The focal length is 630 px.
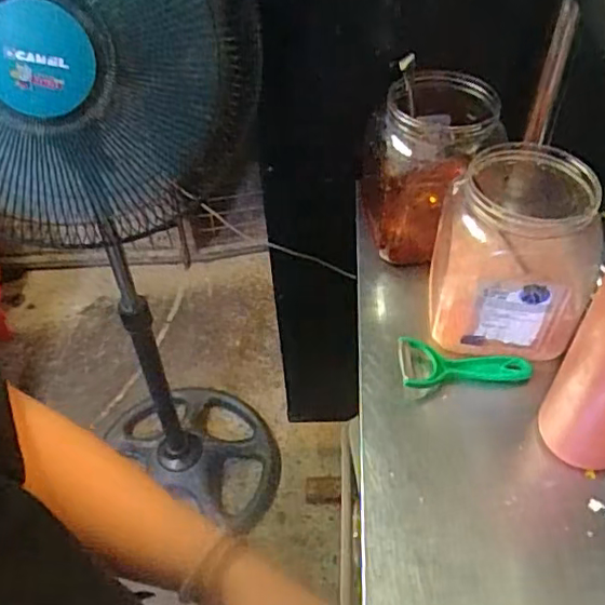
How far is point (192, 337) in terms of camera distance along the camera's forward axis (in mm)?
1671

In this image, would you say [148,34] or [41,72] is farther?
[148,34]

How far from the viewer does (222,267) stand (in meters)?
1.81

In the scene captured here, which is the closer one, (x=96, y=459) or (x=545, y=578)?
(x=96, y=459)

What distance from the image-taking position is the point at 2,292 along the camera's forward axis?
1.67 m

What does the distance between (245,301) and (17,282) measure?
0.61m

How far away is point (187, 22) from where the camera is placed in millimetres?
709

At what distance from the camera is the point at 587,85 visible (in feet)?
2.30

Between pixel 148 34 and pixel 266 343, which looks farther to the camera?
pixel 266 343

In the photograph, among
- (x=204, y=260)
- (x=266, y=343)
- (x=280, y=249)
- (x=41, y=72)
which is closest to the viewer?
(x=41, y=72)

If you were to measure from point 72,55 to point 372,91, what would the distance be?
0.61m

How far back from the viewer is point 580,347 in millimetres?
487

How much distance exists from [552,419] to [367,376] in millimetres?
177

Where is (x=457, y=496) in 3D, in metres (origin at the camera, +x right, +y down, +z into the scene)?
(0.134, 0.168, 0.544)

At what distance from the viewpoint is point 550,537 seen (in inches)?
20.43

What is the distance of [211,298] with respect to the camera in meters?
1.74

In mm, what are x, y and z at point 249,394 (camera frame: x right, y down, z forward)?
(-128, 222, 1522)

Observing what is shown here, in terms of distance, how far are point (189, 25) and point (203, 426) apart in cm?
98.0

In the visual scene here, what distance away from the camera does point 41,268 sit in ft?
5.69

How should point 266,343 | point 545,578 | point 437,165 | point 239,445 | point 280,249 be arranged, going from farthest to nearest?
point 266,343, point 239,445, point 280,249, point 437,165, point 545,578

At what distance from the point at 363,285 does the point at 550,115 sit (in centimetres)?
31.1

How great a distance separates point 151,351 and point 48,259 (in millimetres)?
843

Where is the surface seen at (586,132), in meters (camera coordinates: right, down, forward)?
(0.334, -0.201, 0.731)
